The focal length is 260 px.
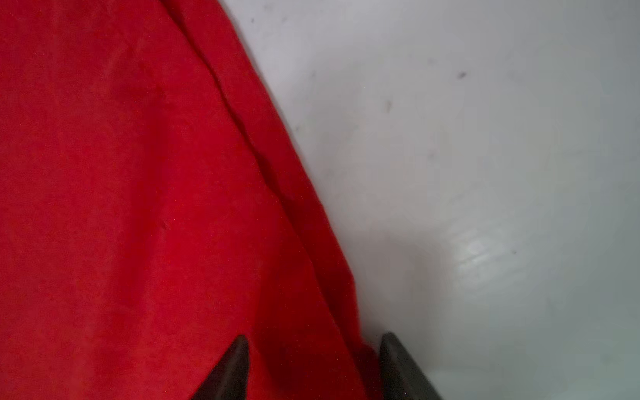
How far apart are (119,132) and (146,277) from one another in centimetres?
5.5

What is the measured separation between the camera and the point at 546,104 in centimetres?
7.2

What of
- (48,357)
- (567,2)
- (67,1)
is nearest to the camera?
(567,2)

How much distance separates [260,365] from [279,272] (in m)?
0.034

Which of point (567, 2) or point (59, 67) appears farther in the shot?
point (59, 67)

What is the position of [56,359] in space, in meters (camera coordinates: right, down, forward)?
(-0.131, 0.074, 0.126)

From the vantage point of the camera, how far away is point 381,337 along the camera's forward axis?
0.094 meters

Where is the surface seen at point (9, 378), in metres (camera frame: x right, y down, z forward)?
(-0.173, 0.093, 0.141)

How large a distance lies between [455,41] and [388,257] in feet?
0.210

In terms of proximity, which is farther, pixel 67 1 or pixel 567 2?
pixel 67 1

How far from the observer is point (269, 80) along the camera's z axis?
0.088 meters

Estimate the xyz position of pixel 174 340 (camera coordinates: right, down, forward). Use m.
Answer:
(-0.059, 0.054, 0.105)

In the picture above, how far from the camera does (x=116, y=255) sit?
10.6 centimetres

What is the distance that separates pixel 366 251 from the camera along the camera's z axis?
9.1 cm

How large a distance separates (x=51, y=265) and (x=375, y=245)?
14.7 centimetres

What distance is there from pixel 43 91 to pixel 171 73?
6.3 centimetres

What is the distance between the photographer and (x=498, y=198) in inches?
3.10

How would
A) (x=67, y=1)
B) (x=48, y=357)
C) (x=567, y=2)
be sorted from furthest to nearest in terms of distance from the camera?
(x=48, y=357)
(x=67, y=1)
(x=567, y=2)

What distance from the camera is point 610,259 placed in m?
0.075

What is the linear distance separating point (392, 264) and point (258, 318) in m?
0.051

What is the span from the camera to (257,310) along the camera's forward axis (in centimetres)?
9.4

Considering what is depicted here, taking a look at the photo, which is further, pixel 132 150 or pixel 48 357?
pixel 48 357

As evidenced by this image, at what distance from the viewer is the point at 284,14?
83 mm
